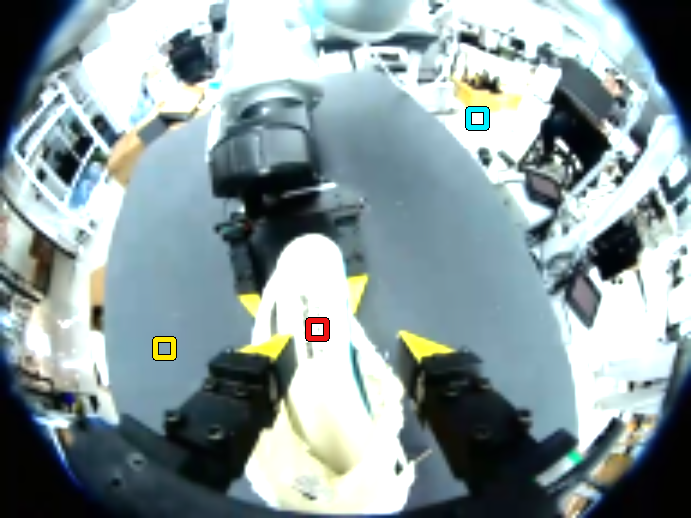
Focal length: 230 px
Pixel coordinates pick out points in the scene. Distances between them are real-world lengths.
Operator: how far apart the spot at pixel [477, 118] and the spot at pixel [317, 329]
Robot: ~2.227m
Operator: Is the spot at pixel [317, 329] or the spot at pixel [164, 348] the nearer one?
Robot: the spot at pixel [317, 329]
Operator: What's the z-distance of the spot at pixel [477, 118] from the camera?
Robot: ~1.543m
